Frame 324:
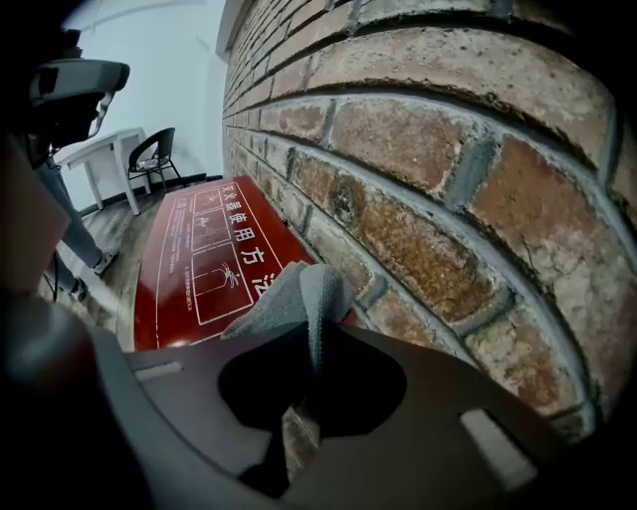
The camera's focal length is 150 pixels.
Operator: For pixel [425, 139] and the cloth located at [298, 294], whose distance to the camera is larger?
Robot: cloth located at [298, 294]
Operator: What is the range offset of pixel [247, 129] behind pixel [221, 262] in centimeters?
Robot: 19.9
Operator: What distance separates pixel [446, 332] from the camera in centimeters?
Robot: 7.4
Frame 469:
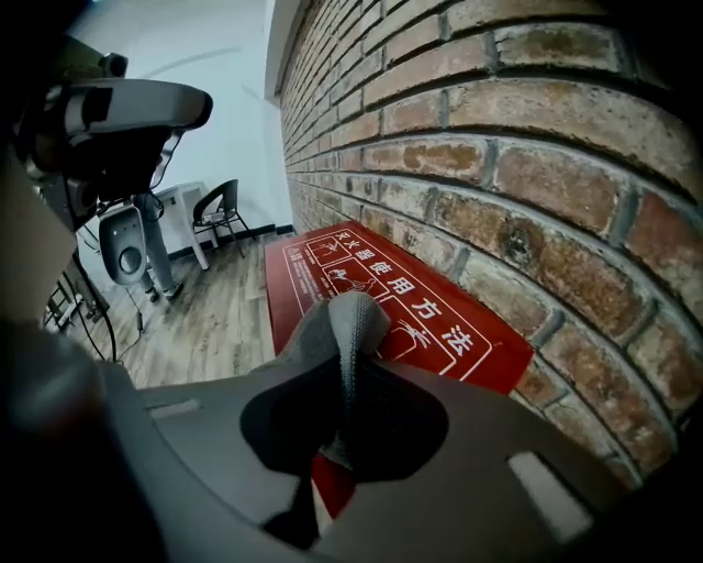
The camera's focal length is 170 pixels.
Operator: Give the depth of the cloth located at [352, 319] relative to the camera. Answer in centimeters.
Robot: 10.6
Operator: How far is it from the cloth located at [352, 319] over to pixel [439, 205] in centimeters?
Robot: 17.1
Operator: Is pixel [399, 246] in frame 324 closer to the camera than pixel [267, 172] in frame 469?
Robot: yes
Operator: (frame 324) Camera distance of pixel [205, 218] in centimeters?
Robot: 18.1
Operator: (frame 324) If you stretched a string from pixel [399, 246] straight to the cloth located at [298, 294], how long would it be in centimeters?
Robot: 8.1
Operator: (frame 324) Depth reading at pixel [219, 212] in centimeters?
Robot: 19.4
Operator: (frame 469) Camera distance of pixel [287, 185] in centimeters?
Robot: 153.9
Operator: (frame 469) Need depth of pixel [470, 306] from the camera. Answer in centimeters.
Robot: 14.1
